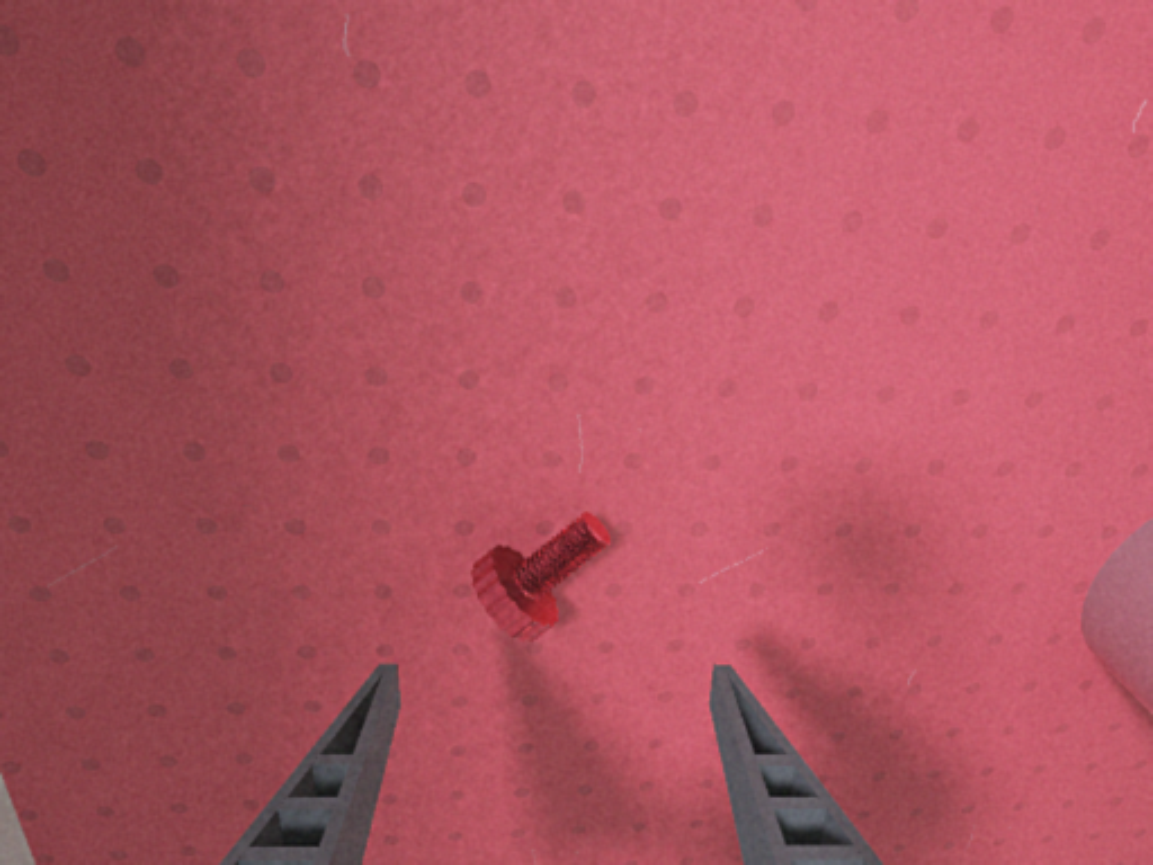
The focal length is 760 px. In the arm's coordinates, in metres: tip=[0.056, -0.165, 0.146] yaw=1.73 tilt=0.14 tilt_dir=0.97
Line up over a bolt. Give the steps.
Bolt: at (530, 580)
Where the gripper would land: (534, 517)
Gap right in the picture ~ -0.002 m
Gap up in the picture ~ -0.008 m
Picture right, in the arm's axes = (cos(yaw), sin(yaw)) = (cos(1.73), sin(1.73)) = (-0.159, 0.987)
Picture up, in the arm's axes = (-sin(yaw), cos(yaw)) = (-0.987, -0.159)
Move = gap right * picture right + gap up * picture up = -0.002 * (-0.159, 0.987) + (-0.008) * (-0.987, -0.159) = (0.008, -0.001) m
New position = tip + move = (0.056, -0.165) + (0.008, -0.001) = (0.064, -0.166) m
Length of the move = sqrt(0.008**2 + (-0.001)**2) = 0.008 m
Lined up before moving (within 0.02 m)? 0.008 < 0.02, so yes
